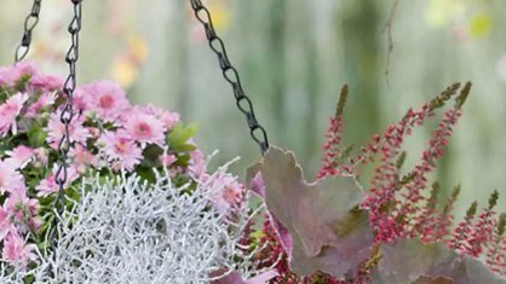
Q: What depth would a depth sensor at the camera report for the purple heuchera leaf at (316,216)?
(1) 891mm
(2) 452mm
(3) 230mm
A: (1)
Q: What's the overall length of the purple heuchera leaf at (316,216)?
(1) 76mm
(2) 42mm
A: (1)
